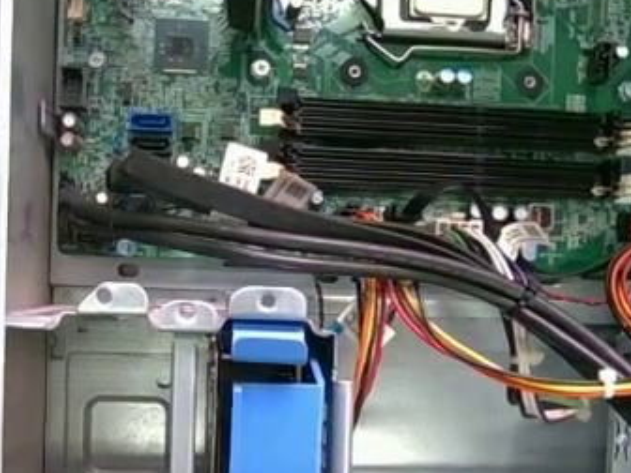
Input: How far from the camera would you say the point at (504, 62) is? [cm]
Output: 32.6
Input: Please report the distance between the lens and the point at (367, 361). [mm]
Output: 256
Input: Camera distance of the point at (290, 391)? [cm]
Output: 16.4
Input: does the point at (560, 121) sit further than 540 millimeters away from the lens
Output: Nope
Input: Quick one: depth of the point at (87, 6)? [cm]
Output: 30.2
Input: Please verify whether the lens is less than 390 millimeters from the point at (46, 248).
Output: Yep
